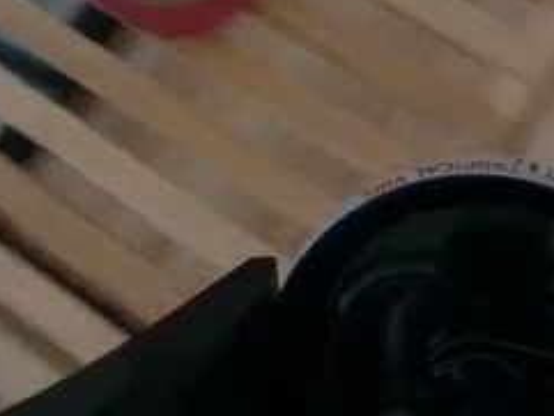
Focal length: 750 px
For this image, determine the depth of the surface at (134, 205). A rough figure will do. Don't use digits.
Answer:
Two hundred seventy-one millimetres
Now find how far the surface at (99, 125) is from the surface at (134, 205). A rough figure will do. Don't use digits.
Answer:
Thirty-four millimetres
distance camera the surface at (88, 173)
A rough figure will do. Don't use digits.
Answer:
Two hundred seventy-eight millimetres
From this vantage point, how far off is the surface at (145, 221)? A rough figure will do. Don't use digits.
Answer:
Two hundred seventy millimetres
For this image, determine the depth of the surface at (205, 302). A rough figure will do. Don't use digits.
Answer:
Ninety-three millimetres
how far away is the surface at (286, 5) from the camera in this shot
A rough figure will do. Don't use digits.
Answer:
Two hundred sixty-one millimetres
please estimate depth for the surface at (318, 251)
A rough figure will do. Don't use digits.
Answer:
Ninety-four millimetres
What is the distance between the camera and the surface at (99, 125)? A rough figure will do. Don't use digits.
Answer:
Two hundred eighty-two millimetres
